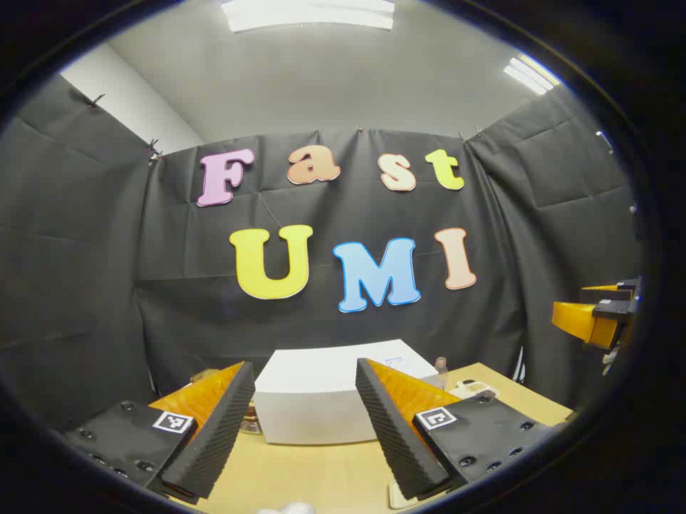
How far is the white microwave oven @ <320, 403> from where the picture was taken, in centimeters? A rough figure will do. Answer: Approximately 41 cm
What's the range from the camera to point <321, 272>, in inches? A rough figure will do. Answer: Approximately 36 in
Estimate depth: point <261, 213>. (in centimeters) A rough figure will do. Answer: Approximately 93 cm
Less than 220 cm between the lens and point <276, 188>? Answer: Yes
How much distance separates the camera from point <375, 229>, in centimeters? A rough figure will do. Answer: Approximately 100 cm
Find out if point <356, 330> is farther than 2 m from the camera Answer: No
